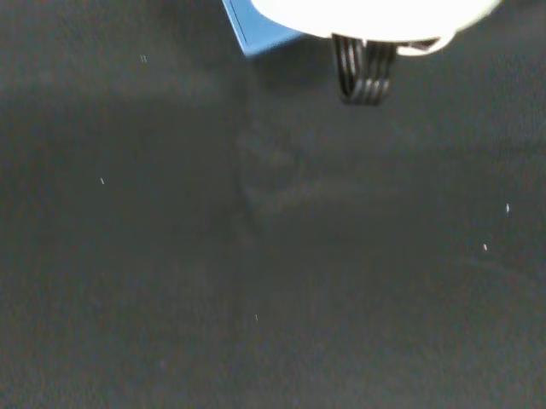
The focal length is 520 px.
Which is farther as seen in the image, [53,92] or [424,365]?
[53,92]

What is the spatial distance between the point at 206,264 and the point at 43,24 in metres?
0.183

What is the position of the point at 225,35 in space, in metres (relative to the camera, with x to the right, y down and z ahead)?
(-0.029, -0.100, 0.308)

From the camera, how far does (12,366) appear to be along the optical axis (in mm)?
297

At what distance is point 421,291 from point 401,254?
22mm

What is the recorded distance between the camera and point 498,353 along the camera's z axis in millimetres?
264

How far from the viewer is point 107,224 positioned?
303 millimetres

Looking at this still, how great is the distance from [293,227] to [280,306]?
0.043 metres

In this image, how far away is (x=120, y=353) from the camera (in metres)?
0.291

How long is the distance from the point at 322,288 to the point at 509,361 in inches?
3.92

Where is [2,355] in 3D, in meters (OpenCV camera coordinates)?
(-0.155, 0.086, 0.299)

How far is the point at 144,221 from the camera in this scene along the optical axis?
0.300 m

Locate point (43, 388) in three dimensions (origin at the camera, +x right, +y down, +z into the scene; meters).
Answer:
(-0.129, 0.103, 0.294)

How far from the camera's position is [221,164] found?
29.8 cm

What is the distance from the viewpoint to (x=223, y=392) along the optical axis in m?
0.280

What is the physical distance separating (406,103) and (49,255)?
8.68 inches

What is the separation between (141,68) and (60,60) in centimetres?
5.2

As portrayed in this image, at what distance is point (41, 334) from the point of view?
0.978 ft

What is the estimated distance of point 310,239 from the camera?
28.5cm
